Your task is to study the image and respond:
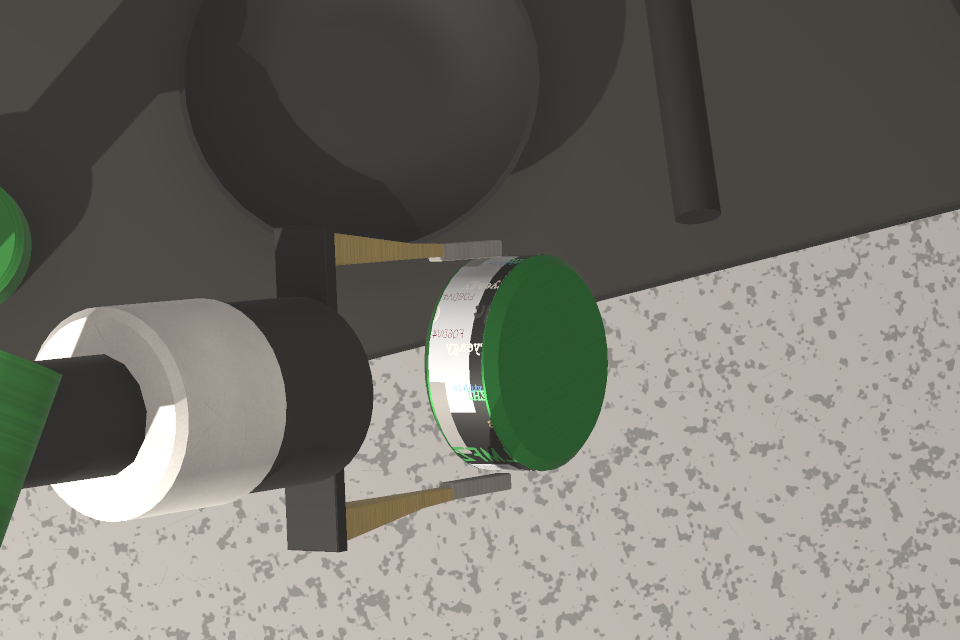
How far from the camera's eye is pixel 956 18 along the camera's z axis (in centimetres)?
164.5

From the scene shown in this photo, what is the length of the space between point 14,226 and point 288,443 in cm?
51.6

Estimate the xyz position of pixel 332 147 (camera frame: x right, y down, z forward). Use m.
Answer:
(-0.074, -0.087, 1.633)

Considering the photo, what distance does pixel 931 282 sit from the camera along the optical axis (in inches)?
93.59

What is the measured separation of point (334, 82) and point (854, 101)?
0.862 ft

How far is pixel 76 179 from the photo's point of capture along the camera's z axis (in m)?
1.635

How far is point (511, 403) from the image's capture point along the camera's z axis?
1249 mm

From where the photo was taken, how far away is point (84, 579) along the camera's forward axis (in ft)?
7.719

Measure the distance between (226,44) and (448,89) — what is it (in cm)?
11.4

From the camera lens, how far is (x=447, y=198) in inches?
63.56

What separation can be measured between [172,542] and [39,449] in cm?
133.3

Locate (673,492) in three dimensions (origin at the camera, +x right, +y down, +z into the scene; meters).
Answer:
(0.141, 0.125, 2.360)

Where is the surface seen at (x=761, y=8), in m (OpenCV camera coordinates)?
(0.143, -0.158, 1.645)

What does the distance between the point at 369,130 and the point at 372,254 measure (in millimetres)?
445

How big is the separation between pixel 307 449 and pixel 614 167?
1.766ft

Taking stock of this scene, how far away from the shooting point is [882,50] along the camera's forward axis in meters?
1.643

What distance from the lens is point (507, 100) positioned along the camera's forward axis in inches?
63.72

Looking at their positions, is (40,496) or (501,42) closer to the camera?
(501,42)

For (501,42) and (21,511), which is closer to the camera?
(501,42)

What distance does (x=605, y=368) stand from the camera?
51.31 inches

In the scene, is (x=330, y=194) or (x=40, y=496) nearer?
(x=330, y=194)
